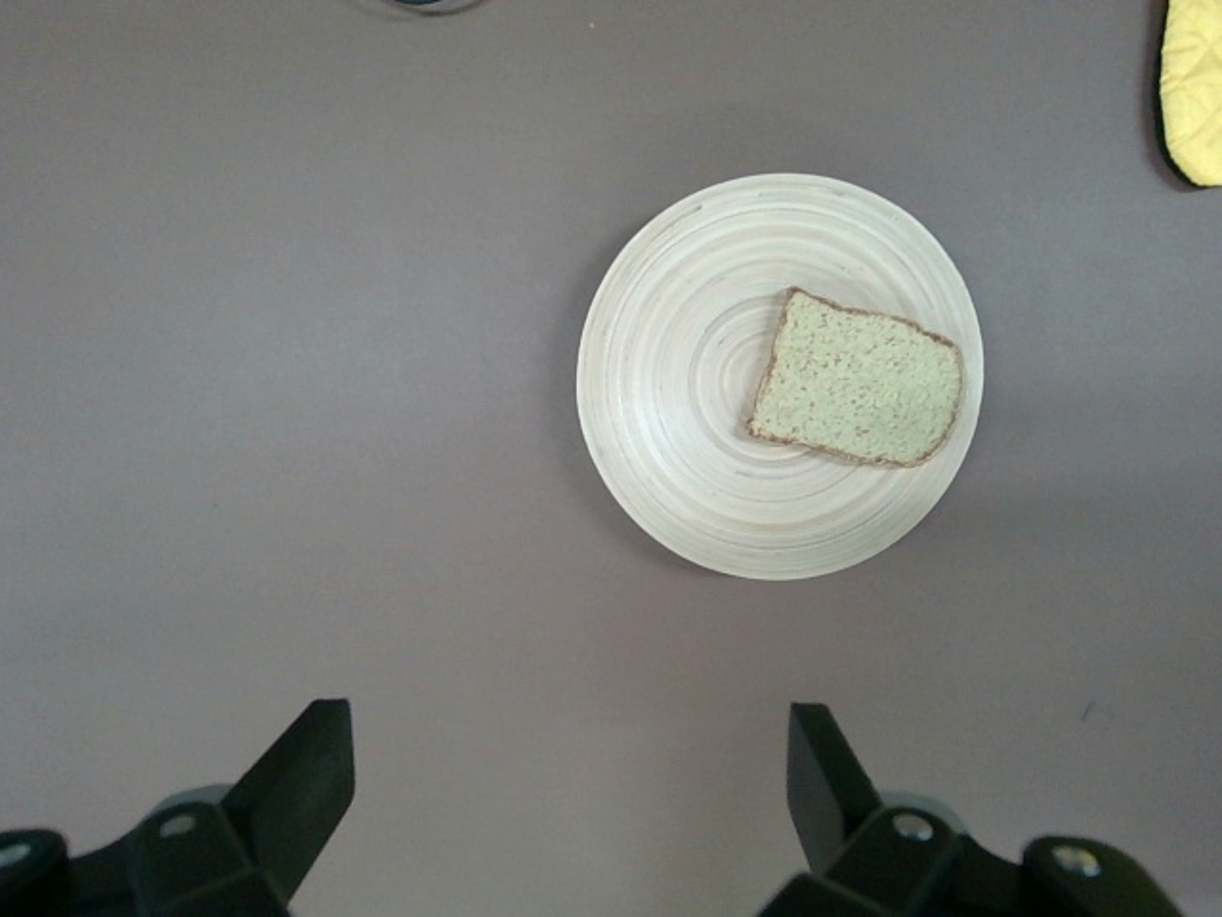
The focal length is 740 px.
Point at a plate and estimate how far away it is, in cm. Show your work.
Position in the image: (680, 325)
Edges: (577, 377), (982, 377)
Apparent span = 982 - 577 = 405 px
True span ≈ 30.2 cm
Distance from the camera = focal length · true span / apparent span = 740 · 30.2 / 405 = 55.2 cm
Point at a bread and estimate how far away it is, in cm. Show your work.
Position in the image: (860, 386)
Edges: (771, 361), (957, 412)
Apparent span = √((957 - 771)² + (412 - 361)²) = 193 px
True span ≈ 14.1 cm
Distance from the camera = focal length · true span / apparent span = 740 · 14.1 / 193 = 54.1 cm
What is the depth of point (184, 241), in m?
0.591
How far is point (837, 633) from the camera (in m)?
0.618
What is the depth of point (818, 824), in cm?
12.8
